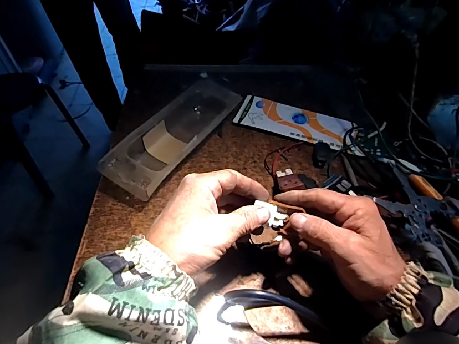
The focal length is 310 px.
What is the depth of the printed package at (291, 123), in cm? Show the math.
Endpoints: (240, 108), (344, 136)
Physical size ≈ 18.8 cm
Size in the image = √((344 - 240)² + (136 - 108)²) = 108 px
Distance = focal length × physical size / size in the image = 310 × 18.8 / 108 = 54.0 cm
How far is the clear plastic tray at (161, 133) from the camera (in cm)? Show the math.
Endpoints: (217, 83), (119, 186)
Physical size ≈ 21.9 cm
Size in the image = √((217 - 119)² + (186 - 83)²) = 142 px
Distance = focal length × physical size / size in the image = 310 × 21.9 / 142 = 47.8 cm
